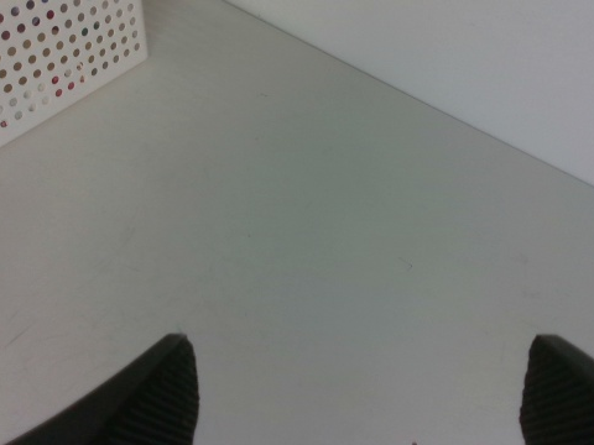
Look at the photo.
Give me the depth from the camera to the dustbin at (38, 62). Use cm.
Approximately 54.6 centimetres.
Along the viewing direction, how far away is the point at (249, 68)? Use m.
Approximately 0.696 metres.
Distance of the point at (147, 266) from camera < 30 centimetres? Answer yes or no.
No.
